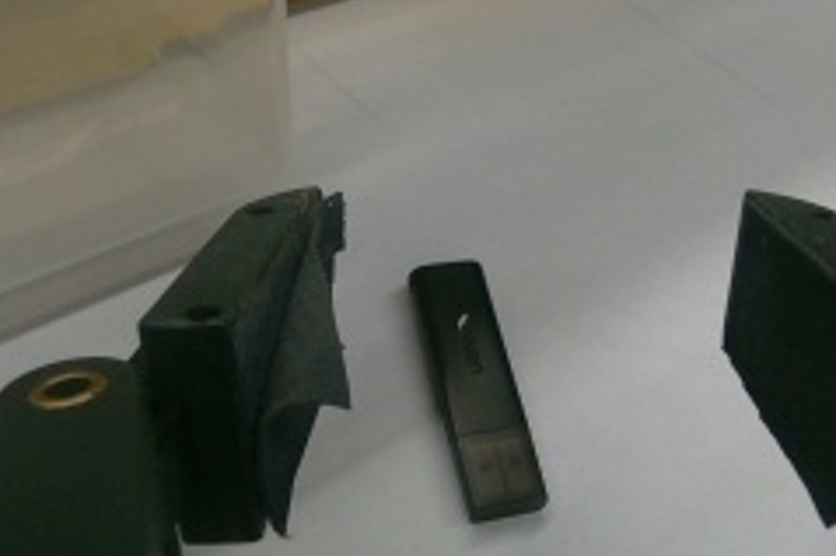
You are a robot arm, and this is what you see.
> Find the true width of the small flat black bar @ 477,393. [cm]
1.7 cm.
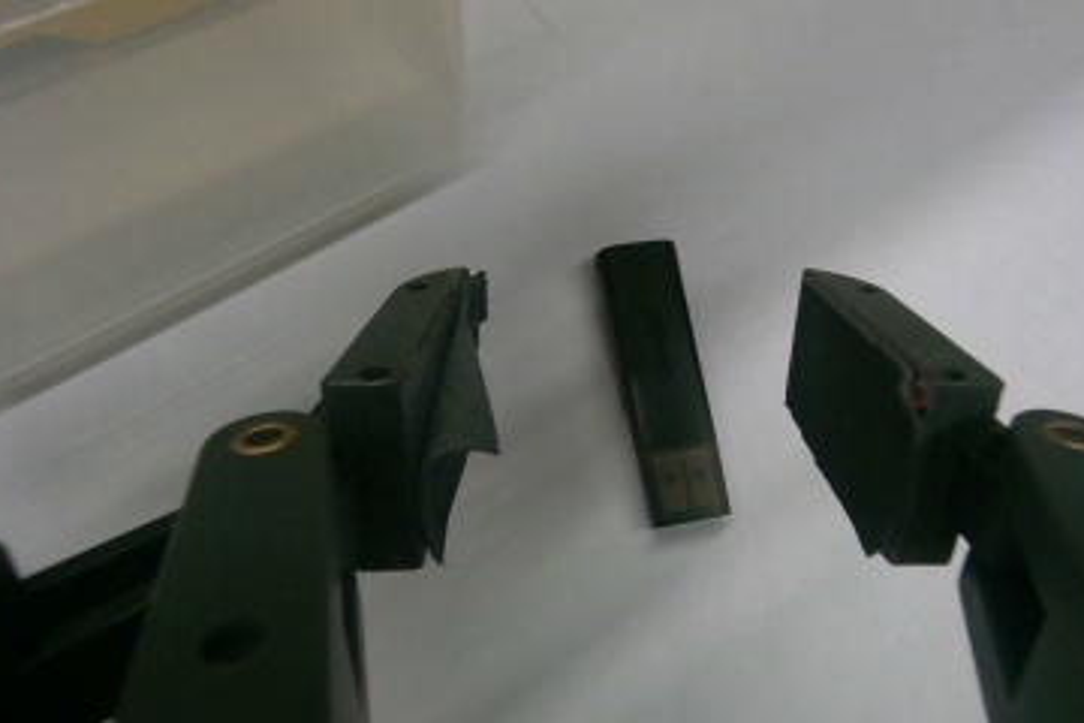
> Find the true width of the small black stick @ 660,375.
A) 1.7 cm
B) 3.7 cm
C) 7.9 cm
A
